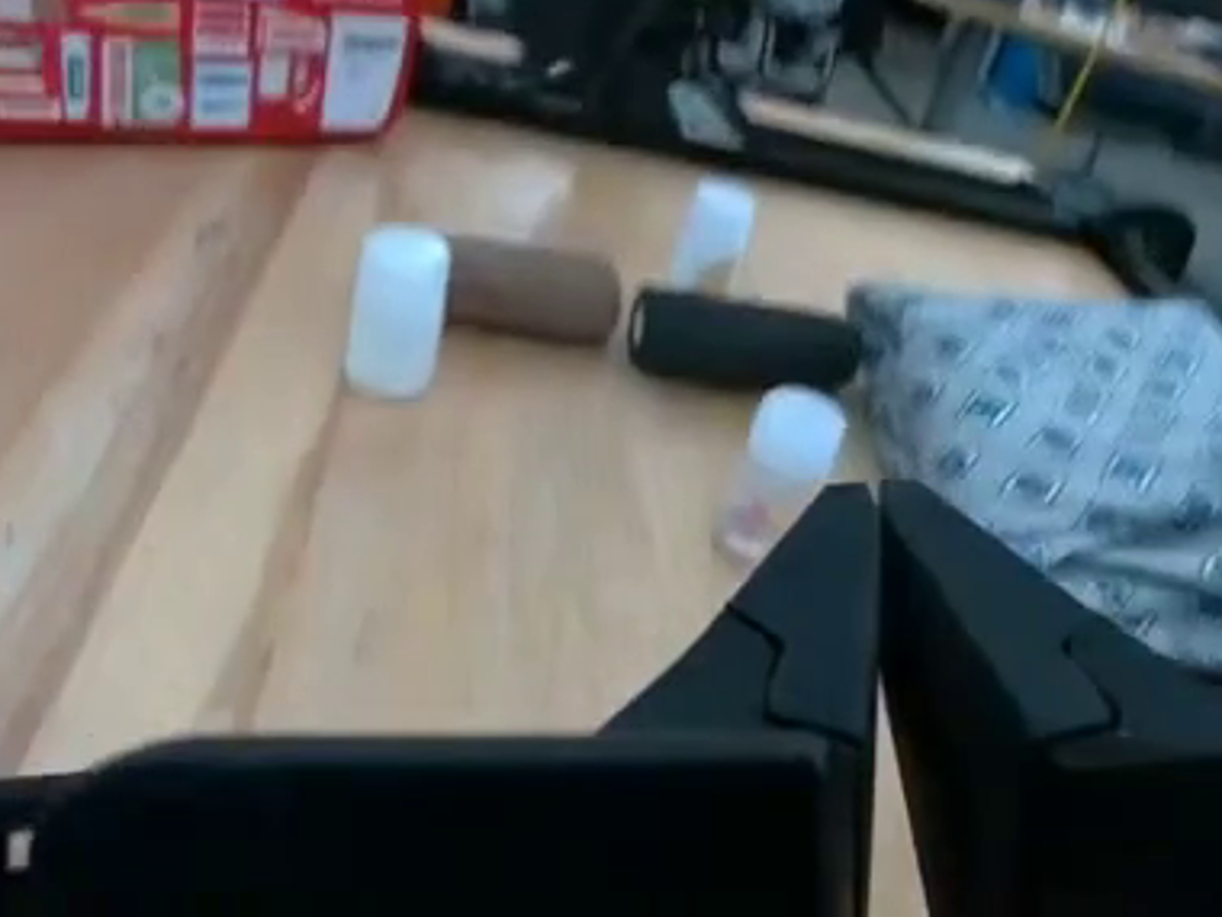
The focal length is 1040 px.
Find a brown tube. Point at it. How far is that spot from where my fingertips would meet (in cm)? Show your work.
Where the fingertips would meet: pixel (866, 522), depth ≈ 10.9 cm
Brown tube: pixel (532, 287), depth ≈ 46.2 cm
Forward = object depth - fingertip depth = 46.2 - 10.9 = 35.3 cm
Right of the fingertips ≈ -11.4 cm
Down from the fingertips ≈ -4.4 cm
Straight-line distance = √(forward² + right² + down²) = √(35.3² + (-11.4)² + (-4.4)²) = 37.4 cm
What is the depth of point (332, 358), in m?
0.421
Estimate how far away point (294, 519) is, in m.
0.341
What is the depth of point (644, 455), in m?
0.427
